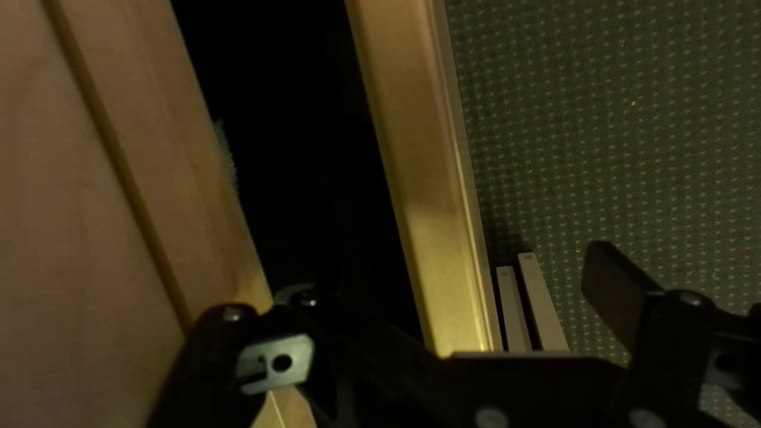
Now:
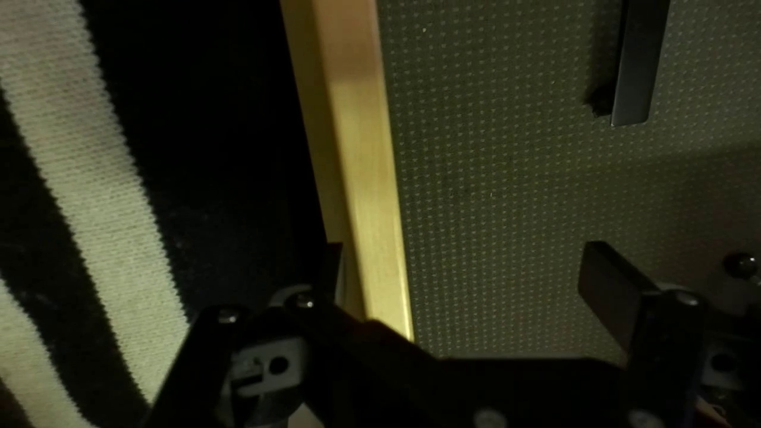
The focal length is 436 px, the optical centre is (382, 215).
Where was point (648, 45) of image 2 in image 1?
out of view
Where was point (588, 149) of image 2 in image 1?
out of view
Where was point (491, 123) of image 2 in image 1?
[716, 195]
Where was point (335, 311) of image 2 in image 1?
on the gripper
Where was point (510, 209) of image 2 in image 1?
[740, 291]
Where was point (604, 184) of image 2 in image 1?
out of view
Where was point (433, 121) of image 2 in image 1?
[642, 195]
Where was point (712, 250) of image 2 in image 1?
out of view
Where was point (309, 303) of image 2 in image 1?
on the gripper
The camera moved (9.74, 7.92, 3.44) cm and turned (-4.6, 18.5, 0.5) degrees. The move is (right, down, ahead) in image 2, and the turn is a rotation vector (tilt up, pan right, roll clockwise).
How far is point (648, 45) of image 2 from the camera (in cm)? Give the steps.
Same point in image 1: out of view, so can't triangulate
Depth by eye ≈ 83.5 cm
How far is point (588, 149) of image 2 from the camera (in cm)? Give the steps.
Same point in image 1: out of view, so can't triangulate
Depth by eye ≈ 94.8 cm
